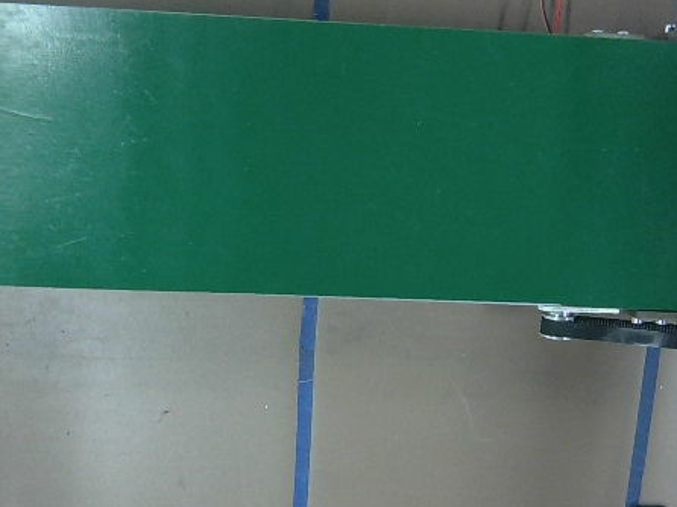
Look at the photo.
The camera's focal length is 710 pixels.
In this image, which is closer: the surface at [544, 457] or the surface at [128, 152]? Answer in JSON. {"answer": "surface at [128, 152]"}
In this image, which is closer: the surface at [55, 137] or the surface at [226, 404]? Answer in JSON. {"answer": "surface at [55, 137]"}
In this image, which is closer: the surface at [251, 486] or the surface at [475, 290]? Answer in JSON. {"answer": "surface at [475, 290]"}
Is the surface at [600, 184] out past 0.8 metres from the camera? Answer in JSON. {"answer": false}
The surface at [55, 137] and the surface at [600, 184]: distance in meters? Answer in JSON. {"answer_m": 0.299}
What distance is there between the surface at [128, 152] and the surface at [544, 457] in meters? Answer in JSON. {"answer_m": 0.342}
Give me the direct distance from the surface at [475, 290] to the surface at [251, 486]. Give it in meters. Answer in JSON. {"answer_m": 0.217}
